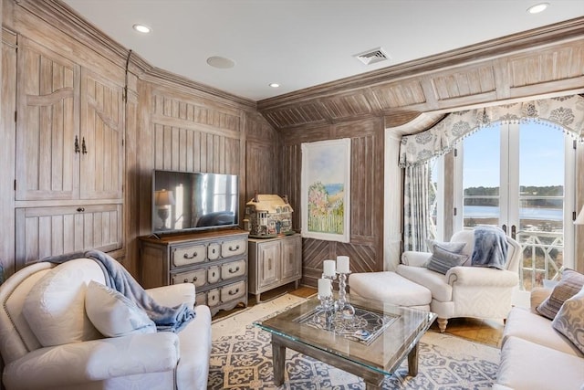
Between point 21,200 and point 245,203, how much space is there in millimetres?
2681

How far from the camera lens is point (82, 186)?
246 centimetres

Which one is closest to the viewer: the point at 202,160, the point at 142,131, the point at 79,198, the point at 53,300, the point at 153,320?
the point at 53,300

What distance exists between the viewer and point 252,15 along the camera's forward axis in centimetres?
226

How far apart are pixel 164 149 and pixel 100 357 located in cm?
250

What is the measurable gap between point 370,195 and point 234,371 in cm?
269

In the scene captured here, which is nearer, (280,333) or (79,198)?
(280,333)

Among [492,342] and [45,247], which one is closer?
[45,247]

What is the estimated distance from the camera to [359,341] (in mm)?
1907

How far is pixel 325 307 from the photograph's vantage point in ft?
7.84

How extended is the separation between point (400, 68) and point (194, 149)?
2.59m

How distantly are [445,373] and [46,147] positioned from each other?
349cm

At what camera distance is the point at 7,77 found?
1909mm

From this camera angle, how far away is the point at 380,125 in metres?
3.97

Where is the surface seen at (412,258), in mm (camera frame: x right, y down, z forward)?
(1519, 803, 3715)

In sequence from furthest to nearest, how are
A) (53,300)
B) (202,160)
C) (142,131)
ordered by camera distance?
(202,160)
(142,131)
(53,300)

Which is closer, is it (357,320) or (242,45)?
(357,320)

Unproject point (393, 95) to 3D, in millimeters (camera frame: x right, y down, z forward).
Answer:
(1247, -1219, 3625)

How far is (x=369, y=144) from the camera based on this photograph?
407cm

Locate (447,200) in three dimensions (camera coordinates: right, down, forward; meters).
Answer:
(2.13, 0.08, 4.05)

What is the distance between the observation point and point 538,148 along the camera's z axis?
11.4 ft

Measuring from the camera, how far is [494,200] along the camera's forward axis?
3.75m

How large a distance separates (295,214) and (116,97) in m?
2.86
